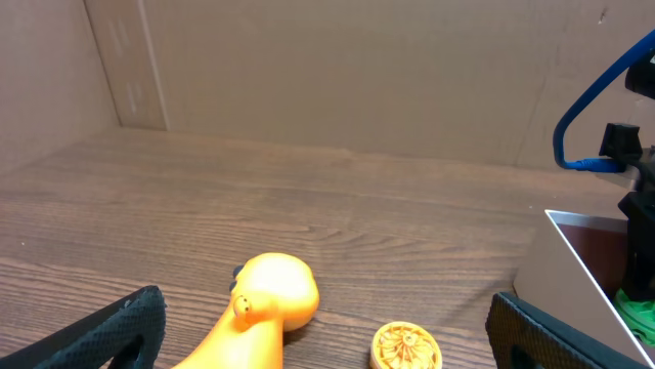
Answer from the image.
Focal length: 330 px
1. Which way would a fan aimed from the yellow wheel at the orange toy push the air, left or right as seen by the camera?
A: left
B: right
A
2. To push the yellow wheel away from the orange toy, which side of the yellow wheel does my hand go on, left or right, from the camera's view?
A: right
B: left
B
